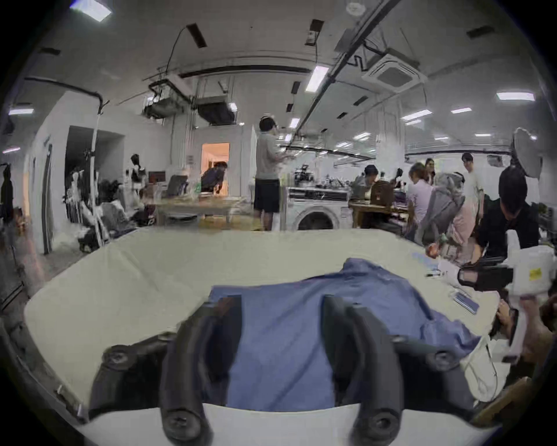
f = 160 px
Can you tell me whether pixel (x=200, y=172) or pixel (x=323, y=251) is closer to the camera?
Answer:
pixel (x=323, y=251)
Give an estimate of the distance between pixel (x=323, y=251) and pixel (x=417, y=268). Measure in m. Number only.
Answer:
0.49
Is pixel (x=316, y=121) more than 10 m from where the picture was taken? True or false?
Answer:
False.
Next: pixel (x=417, y=268) or pixel (x=422, y=194), which is closer to the camera?
Answer:
pixel (x=417, y=268)
